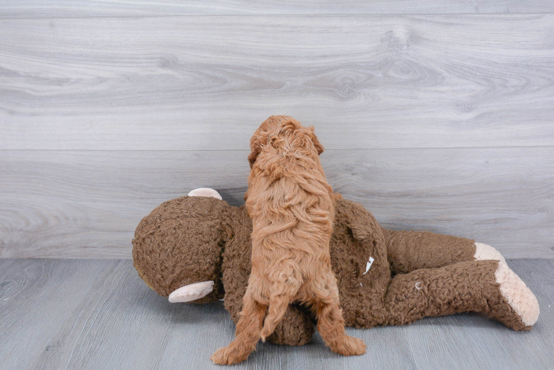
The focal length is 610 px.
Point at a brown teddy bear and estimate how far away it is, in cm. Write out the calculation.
Position in the image: (359, 267)
Endpoints: (133, 244), (534, 295)
Apparent size = √((534 − 133)² + (295 − 244)²) = 404 px
True size ≈ 65.0 cm
Depth = focal length × true size ÷ apparent size = 610 × 65.0 ÷ 404 = 98.1 cm
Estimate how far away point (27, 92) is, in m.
1.137
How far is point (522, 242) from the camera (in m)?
1.179
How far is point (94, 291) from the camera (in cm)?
109.1
